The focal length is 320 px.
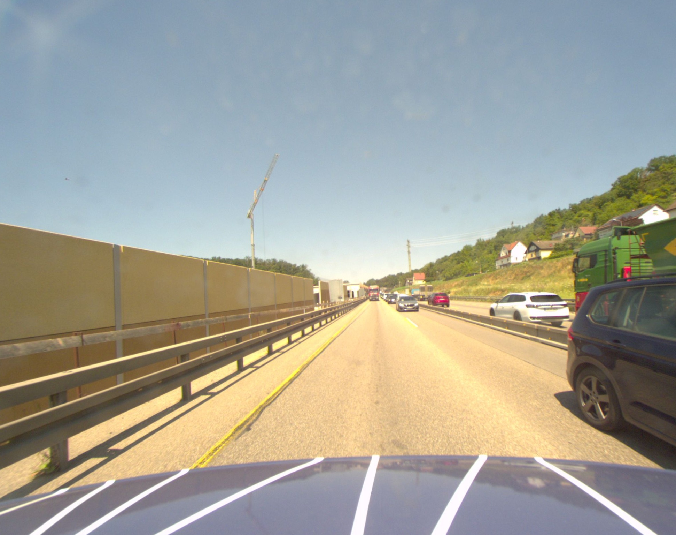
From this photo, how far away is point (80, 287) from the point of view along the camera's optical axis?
370 inches

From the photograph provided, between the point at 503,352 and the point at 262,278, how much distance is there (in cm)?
1765

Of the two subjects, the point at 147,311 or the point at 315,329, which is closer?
the point at 147,311

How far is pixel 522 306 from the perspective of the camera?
1196cm

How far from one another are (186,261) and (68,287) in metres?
5.25

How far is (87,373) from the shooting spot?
9.22 m

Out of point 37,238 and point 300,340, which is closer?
point 37,238

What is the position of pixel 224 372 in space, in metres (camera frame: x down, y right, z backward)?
(1.87, -1.94, -5.72)

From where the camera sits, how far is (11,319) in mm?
7706

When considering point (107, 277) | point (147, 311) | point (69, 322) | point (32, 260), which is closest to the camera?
point (32, 260)

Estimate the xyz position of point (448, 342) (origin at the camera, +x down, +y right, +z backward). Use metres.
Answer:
(2.48, 3.71, -9.91)

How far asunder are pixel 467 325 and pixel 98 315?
1405cm

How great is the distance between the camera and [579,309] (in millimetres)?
3419

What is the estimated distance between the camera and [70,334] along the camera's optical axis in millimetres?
8907

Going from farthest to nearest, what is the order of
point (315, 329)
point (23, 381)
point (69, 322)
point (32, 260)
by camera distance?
point (315, 329), point (69, 322), point (32, 260), point (23, 381)

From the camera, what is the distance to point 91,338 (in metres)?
9.44

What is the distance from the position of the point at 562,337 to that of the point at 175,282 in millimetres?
13303

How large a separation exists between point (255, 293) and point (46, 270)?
42.2 ft

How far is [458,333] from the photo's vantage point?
39.3 feet

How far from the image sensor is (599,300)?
318cm

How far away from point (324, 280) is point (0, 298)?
131 feet

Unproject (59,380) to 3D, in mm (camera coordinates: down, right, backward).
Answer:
(2814, -6730, -8461)

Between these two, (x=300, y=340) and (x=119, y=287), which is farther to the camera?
(x=300, y=340)
